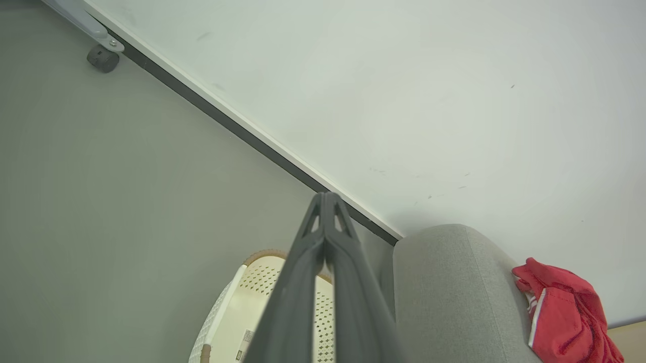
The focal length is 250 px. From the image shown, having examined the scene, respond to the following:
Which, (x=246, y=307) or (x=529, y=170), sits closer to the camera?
(x=246, y=307)

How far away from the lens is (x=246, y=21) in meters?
0.534

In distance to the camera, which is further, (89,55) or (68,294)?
(89,55)

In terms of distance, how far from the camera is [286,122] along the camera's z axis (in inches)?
26.59

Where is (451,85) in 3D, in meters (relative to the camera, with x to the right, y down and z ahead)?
(0.295, -0.245, 0.557)

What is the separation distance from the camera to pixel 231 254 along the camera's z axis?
0.542 m

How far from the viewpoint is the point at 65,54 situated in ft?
1.671

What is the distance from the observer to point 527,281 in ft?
1.744

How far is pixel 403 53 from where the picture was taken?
532mm

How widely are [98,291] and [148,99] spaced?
0.461 m

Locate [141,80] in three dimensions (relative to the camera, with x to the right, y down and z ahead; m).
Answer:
(-0.469, -0.284, 0.605)

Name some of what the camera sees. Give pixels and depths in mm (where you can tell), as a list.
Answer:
- basket (221, 322)
- seat (449, 297): 533 mm

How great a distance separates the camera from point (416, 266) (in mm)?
648

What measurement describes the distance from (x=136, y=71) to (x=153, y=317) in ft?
1.954

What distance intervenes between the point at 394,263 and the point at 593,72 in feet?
2.110

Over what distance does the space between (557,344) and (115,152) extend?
0.939 m

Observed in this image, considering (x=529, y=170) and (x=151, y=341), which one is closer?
(x=151, y=341)

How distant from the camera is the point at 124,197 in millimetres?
458
